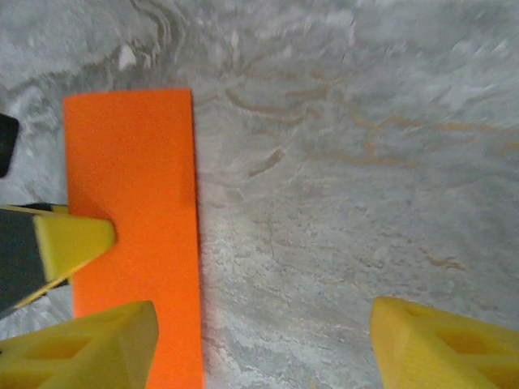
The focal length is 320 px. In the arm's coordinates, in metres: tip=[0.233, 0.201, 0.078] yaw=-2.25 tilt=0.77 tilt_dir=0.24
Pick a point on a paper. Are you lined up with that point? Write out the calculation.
Paper: at (130, 170)
Spot straight below the gripper: (347, 271)
Offset right in the image ≈ -0.121 m
Offset up in the image ≈ 0.051 m
Image right, in the arm's axes = (cos(yaw), sin(yaw)) = (cos(-2.25), sin(-2.25)) = (-0.628, -0.778)
Image up, in the arm's axes = (-sin(yaw), cos(yaw)) = (0.778, -0.628)
Move = offset right × image right + offset up × image up = -0.121 × (-0.628, -0.778) + 0.051 × (0.778, -0.628) = (0.116, 0.062) m
New position = tip + move = (0.233, 0.201) + (0.116, 0.062) = (0.349, 0.263) m
Distance to move = √(0.116² + 0.062²) = 0.132 m
Lined up (within 0.02 m)? 0.132 ≥ 0.02, so no
